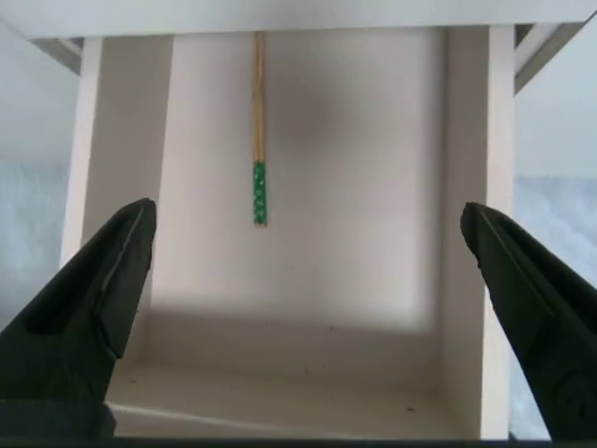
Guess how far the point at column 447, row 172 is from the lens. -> It's roughly 414 mm from the lens.
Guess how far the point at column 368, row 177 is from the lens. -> It's roughly 430 mm from the lens.
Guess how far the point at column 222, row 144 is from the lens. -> It's roughly 456 mm from the lens.
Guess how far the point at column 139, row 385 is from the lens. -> It's roughly 376 mm from the lens.
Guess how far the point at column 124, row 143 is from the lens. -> It's roughly 385 mm from the lens.
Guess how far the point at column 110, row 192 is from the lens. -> It's roughly 368 mm from the lens.
